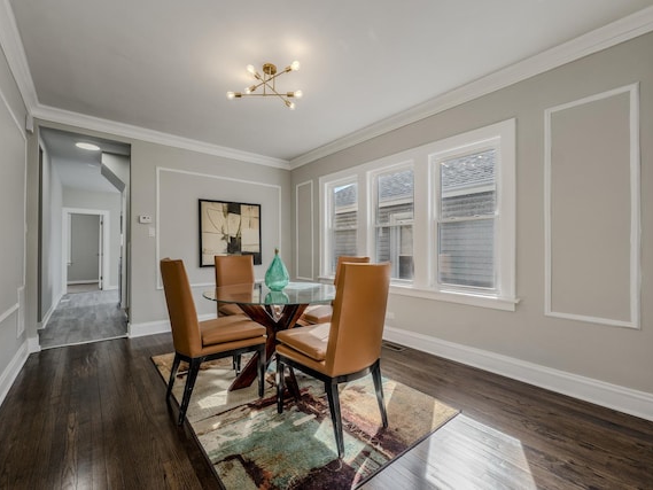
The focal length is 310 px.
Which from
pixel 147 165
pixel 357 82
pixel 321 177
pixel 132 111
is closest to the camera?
pixel 357 82

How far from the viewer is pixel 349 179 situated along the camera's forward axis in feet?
14.1

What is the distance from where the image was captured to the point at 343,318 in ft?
5.31

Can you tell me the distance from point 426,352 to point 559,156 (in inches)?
83.0

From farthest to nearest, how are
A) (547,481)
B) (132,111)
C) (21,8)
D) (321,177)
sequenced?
(321,177), (132,111), (21,8), (547,481)

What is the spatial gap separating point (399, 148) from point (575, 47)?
64.0 inches

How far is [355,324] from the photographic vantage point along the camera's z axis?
167 cm

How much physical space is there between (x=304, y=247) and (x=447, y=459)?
3709 mm

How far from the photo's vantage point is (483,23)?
209cm

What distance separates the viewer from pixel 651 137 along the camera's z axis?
2.02 metres

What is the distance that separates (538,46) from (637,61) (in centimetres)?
60

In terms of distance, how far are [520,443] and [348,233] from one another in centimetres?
304

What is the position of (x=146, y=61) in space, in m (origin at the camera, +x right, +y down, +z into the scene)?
(-1.45, -1.47, 2.42)

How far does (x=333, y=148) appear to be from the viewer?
14.5ft

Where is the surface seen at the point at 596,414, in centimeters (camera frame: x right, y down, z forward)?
(176, 111, 207)

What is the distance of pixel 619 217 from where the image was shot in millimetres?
2130

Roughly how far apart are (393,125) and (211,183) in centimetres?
263

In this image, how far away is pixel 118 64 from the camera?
246cm

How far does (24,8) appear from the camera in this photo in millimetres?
1868

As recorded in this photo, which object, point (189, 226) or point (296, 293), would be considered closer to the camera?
point (296, 293)

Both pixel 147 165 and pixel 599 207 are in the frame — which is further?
pixel 147 165

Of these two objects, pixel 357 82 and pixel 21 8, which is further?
pixel 357 82

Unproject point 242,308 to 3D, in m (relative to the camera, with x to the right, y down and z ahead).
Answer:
(-0.66, 0.50, 2.40)
